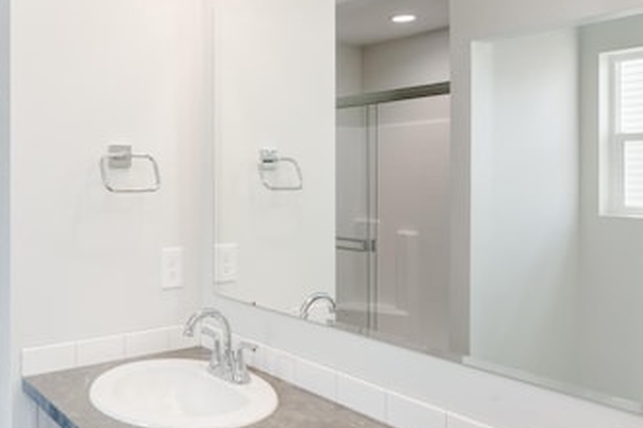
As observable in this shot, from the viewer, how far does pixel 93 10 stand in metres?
1.69

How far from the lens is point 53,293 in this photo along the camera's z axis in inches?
64.5

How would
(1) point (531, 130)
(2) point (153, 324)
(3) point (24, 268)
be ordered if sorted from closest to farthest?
(1) point (531, 130), (3) point (24, 268), (2) point (153, 324)

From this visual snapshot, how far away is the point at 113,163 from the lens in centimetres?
175

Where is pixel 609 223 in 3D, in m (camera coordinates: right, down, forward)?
(0.47, 0.02, 1.13)

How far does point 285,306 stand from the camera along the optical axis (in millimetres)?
1735

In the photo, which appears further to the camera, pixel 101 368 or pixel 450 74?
pixel 101 368

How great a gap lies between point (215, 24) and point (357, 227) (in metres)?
0.82

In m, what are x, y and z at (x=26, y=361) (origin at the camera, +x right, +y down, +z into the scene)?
(-0.81, 0.41, 1.59)

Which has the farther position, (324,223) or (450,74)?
(324,223)

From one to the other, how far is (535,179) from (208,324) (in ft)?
3.63

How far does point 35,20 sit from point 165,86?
435 millimetres

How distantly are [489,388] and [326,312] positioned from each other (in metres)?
0.48

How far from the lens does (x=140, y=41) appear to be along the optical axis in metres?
1.80

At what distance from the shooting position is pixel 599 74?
1131 millimetres

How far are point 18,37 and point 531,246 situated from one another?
134cm

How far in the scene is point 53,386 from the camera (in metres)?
1.53

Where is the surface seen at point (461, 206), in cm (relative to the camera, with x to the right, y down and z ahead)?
(28, -2, 138)

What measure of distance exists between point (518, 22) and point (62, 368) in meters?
1.41

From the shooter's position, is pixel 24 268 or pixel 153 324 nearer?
pixel 24 268

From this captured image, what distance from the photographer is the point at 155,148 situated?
186cm

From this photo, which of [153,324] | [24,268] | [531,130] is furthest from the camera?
[153,324]

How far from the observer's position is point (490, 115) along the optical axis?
133 cm
